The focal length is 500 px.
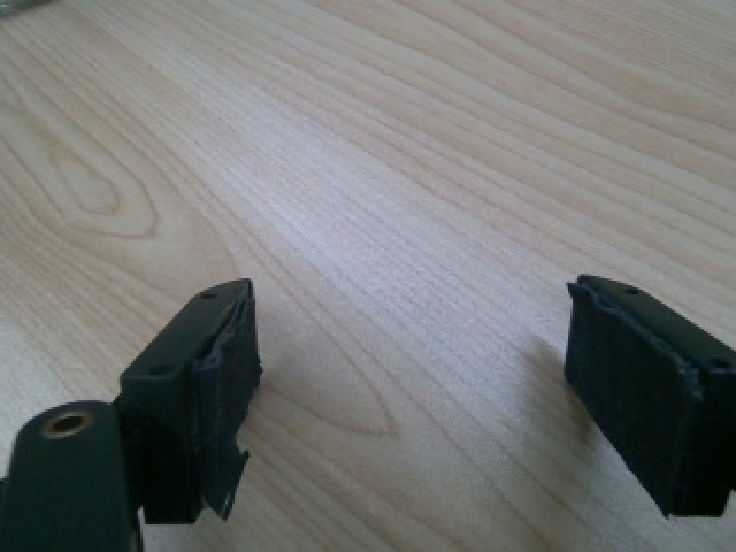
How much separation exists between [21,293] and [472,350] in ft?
0.343

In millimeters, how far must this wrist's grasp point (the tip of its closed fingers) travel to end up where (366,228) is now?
24

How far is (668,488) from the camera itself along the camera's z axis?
0.064 metres

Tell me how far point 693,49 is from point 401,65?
0.097 m

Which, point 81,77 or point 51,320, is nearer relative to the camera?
point 51,320

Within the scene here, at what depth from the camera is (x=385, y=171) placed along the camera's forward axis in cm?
13.5

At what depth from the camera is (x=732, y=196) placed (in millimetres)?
131

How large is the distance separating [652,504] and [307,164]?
11.0 cm

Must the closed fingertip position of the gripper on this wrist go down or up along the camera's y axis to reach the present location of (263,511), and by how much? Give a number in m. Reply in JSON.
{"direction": "down", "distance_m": 0.037}

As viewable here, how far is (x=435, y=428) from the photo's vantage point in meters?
0.100

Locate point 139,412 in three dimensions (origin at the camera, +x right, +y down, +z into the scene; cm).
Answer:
(-2.9, 1.7, 6.3)

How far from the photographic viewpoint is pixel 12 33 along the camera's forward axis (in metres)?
0.166

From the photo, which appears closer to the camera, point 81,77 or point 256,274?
point 256,274

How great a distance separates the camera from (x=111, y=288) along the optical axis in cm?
11.7

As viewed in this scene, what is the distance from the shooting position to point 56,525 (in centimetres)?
4.8

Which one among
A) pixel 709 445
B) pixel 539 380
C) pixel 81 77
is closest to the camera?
pixel 709 445

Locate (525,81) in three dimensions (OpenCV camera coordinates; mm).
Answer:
(49, -60, 154)

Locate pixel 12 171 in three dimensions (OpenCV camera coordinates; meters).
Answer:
(-0.097, -0.028, 0.136)

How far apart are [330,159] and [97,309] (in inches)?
2.71

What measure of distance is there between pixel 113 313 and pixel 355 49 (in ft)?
0.359

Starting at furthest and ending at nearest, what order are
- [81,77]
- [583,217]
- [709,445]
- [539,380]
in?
[81,77] > [583,217] > [539,380] > [709,445]

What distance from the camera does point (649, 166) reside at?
0.136 m

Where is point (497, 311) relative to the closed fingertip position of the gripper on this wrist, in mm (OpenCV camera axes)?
(20, 2, 1)

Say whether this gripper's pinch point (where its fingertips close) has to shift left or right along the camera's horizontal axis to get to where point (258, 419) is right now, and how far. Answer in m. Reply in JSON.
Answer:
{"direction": "left", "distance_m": 0.032}

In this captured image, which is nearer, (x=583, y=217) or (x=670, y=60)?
(x=583, y=217)

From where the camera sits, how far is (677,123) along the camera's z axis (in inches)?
5.70

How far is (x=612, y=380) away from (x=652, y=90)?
0.384 ft
